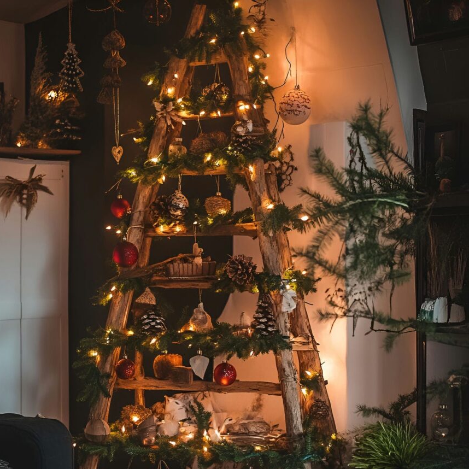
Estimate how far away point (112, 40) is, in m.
3.531
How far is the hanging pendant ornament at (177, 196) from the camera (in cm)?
335.7
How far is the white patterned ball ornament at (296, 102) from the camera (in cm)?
341.0
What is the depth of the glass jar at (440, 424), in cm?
289.3
